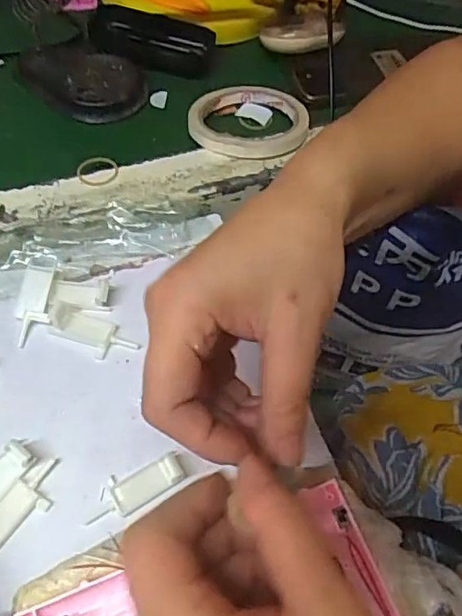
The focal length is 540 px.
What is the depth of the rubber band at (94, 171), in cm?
41.3
